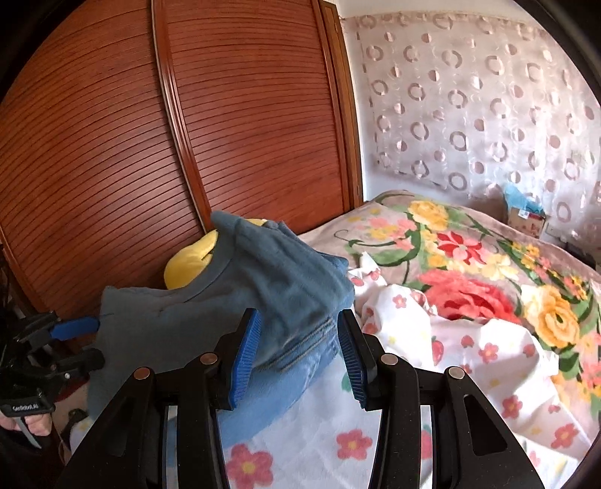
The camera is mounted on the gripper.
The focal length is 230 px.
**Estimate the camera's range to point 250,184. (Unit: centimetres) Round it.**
82 centimetres.

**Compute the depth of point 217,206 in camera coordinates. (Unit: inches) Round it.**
30 inches.

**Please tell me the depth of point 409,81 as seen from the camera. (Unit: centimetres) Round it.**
89 centimetres.

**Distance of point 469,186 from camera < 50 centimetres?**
No.

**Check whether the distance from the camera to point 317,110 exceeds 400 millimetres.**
Yes.

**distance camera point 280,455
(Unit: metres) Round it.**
0.17 metres.

